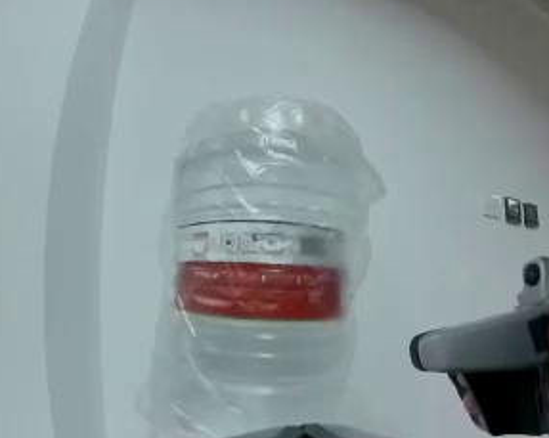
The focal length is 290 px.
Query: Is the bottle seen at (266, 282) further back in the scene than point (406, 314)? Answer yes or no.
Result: No.
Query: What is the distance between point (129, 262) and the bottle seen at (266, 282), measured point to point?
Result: Roughly 0.541 meters.
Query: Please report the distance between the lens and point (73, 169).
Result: Roughly 0.540 meters.
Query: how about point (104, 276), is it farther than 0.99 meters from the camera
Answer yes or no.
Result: No.
